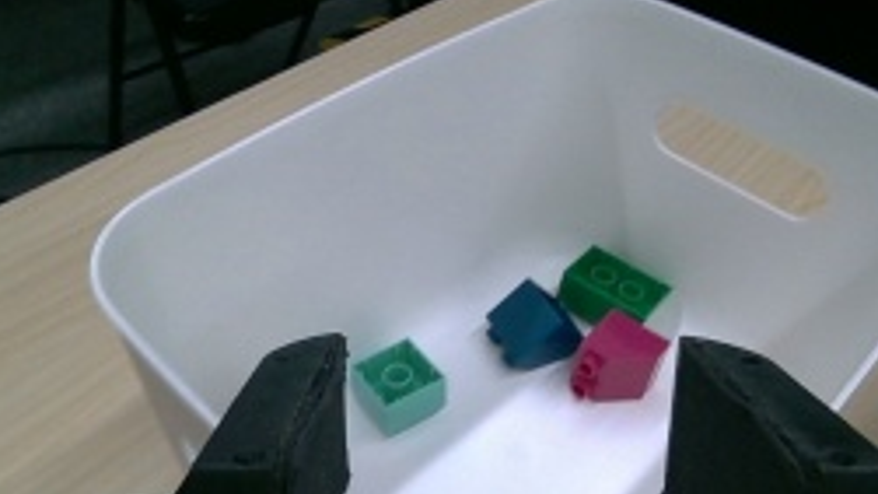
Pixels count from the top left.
1. need width of the dark blue block at (533, 331)
Measure in cm. Digits only.
3.9
